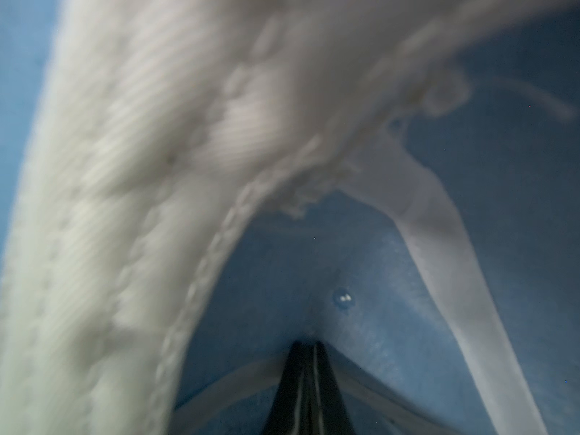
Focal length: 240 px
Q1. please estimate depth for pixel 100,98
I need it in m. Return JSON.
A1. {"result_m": 0.046}

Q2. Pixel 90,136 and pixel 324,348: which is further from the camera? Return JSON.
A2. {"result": "pixel 324,348"}

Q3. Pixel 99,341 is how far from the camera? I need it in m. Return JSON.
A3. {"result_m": 0.054}

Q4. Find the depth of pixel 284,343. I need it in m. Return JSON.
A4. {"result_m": 0.091}

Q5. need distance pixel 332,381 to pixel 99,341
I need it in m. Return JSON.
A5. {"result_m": 0.060}

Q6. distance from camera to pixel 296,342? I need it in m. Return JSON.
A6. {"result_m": 0.091}

